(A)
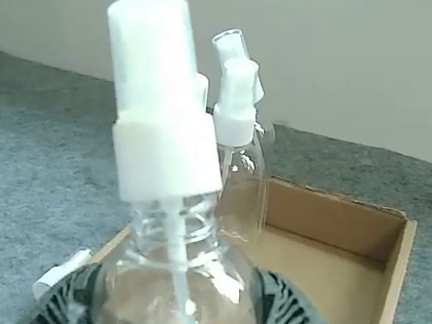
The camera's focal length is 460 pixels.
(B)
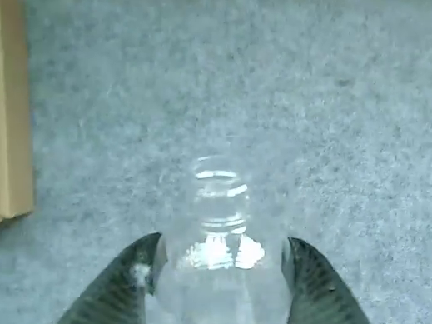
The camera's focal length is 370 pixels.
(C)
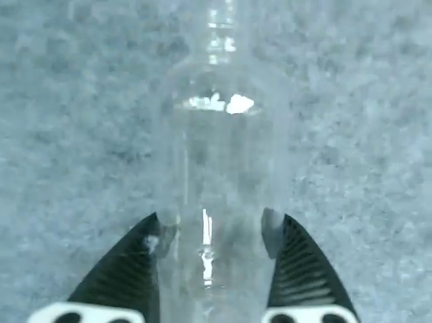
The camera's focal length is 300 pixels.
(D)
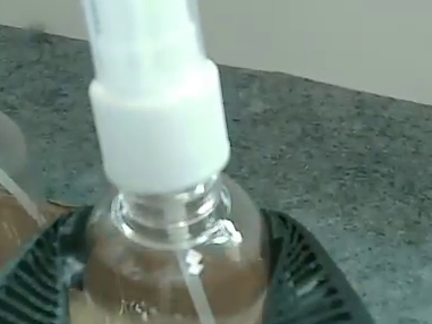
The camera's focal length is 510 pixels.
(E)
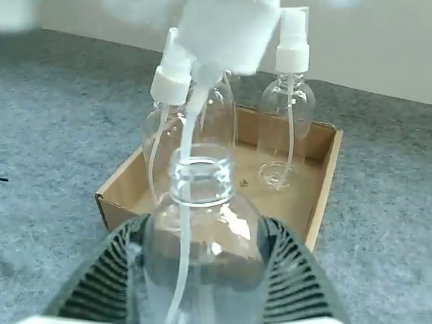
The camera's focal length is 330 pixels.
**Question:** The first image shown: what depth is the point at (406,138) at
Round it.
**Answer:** Somewhere near 0.44 meters.

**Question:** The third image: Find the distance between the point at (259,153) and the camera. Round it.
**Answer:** Roughly 0.11 meters from the viewpoint.

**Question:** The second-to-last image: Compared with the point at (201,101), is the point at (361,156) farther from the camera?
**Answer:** yes

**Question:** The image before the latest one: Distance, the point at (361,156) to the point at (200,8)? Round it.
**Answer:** roughly 0.12 meters

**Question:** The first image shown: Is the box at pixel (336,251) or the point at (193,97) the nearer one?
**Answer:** That would be the point at (193,97).

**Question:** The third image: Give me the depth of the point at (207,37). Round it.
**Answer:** The depth is 0.11 meters.

